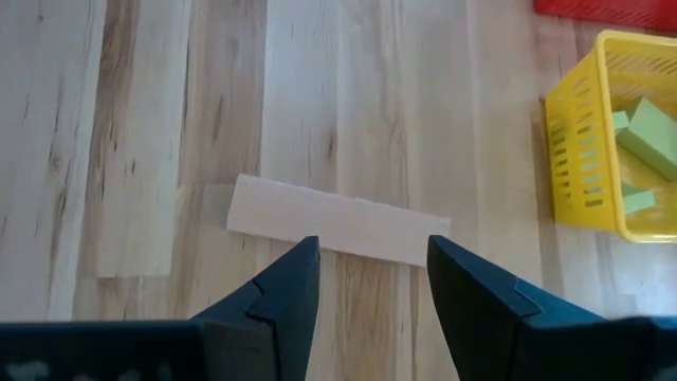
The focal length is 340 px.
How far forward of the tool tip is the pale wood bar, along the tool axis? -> 75 millimetres
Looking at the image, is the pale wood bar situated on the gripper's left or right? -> left
